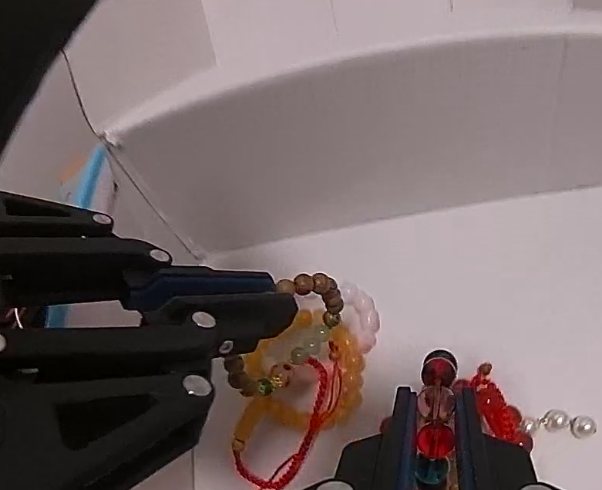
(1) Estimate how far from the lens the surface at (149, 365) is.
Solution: 11.5 cm.
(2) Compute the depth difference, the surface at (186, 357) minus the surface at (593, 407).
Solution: -7.1 cm.
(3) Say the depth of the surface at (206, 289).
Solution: 15.9 cm.
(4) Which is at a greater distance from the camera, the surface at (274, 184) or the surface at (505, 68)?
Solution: The surface at (274, 184).
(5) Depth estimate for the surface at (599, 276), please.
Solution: 23.0 cm.
